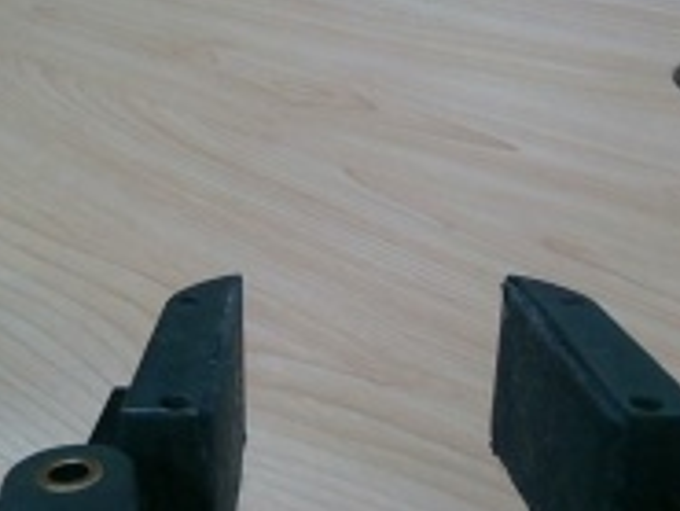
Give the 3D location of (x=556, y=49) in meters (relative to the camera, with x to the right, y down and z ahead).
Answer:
(0.110, -0.105, 0.419)

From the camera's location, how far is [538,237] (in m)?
0.305

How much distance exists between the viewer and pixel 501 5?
460 millimetres

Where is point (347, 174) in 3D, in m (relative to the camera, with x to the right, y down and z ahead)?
(0.003, -0.034, 0.344)

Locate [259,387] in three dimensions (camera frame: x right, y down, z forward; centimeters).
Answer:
(-2.6, 4.3, 25.6)

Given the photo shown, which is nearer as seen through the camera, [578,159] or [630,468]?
[630,468]

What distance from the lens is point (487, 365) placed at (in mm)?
258

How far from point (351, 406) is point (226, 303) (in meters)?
0.158

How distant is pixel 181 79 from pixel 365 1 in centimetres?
12.8

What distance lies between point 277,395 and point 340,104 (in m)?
0.180

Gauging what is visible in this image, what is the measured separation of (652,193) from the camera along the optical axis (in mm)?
322

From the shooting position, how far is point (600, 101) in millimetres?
377

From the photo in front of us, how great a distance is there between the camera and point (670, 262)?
0.290m

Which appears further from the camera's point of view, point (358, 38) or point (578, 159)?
point (358, 38)

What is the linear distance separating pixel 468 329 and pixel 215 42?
254 millimetres

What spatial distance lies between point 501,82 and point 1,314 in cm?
25.3

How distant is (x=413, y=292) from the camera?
0.286 meters

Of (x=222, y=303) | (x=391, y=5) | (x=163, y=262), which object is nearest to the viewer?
(x=222, y=303)

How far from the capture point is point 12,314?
28.7 cm

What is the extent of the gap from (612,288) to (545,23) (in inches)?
8.26

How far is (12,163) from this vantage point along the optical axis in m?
0.365

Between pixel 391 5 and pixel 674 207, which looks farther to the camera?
pixel 391 5

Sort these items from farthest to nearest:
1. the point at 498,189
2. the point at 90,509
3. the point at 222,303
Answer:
1. the point at 498,189
2. the point at 222,303
3. the point at 90,509
